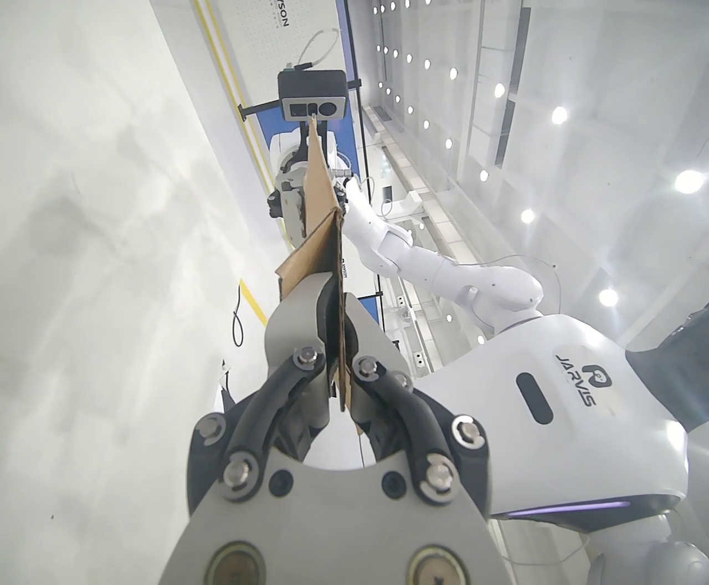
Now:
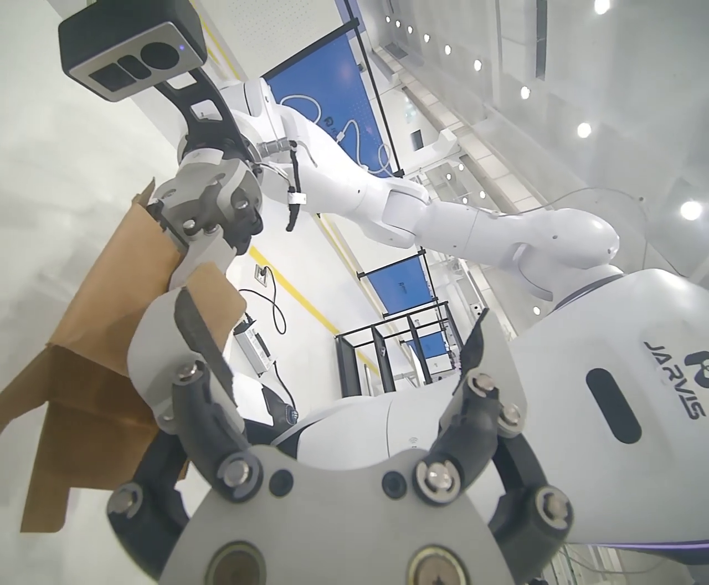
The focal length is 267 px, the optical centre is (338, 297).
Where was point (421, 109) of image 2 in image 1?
[395, 168]
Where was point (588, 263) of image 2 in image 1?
[518, 307]
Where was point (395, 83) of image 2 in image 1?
[376, 141]
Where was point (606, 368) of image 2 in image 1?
[530, 372]
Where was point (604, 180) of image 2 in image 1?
[537, 259]
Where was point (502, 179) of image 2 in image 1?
[454, 244]
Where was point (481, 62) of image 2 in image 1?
[451, 142]
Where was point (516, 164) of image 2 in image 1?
[468, 232]
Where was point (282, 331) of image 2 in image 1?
[239, 343]
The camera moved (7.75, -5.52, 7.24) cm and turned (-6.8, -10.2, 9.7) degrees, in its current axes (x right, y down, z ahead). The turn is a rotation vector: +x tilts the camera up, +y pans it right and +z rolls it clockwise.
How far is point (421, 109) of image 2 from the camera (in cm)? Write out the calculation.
Match in image 1: (395, 168)
Lens distortion: small
With the camera's turn undone = (395, 168) rotated by (6.8, 10.2, -9.7) degrees = (424, 105)
Parallax in y = 105 - 109 = -4 px, too small to triangulate
Estimated depth ≈ 543.5 cm
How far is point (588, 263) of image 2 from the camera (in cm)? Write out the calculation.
Match in image 1: (518, 307)
Lens distortion: too large to triangulate
Estimated depth ≈ 35.5 cm
